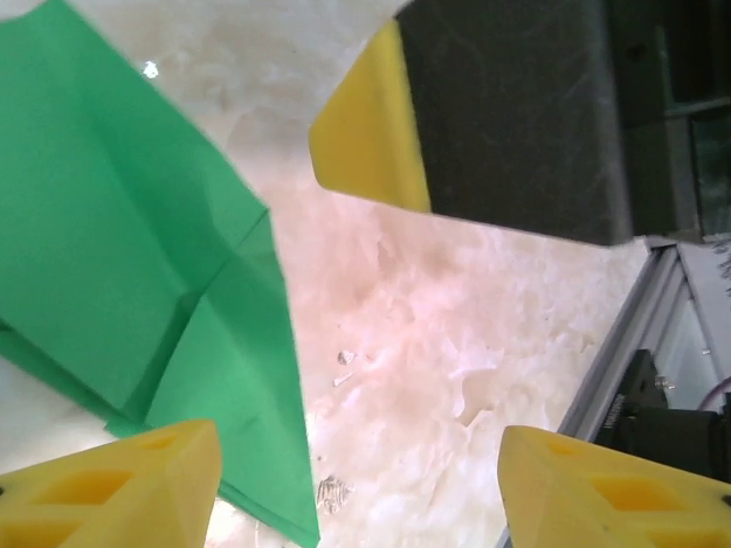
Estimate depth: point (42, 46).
It's roughly 5.7 in from the lens.
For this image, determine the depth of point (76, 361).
Estimated at 5.4 in.
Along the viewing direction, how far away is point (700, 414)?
The camera is 12.7 in from point (700, 414).
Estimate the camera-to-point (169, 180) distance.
The camera is 6.5 in from point (169, 180).
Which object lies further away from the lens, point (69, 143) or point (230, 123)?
Probably point (230, 123).
